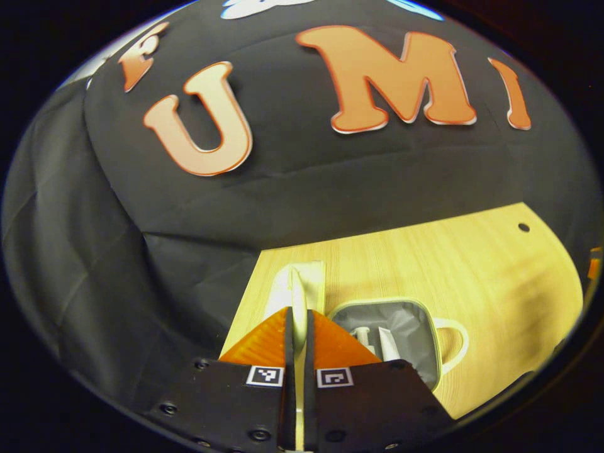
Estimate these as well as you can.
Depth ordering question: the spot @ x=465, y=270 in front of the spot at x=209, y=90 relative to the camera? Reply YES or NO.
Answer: NO
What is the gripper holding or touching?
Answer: It seems to be holding a slim, pale object between its fingertips.
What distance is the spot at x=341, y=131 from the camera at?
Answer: 39.6 cm
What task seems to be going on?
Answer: The gripper seems to be handling a pale object over a wooden board.
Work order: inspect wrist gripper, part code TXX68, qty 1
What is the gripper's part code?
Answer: TXX68
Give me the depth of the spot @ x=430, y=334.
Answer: 30.5 cm
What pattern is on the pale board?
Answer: Wood grain
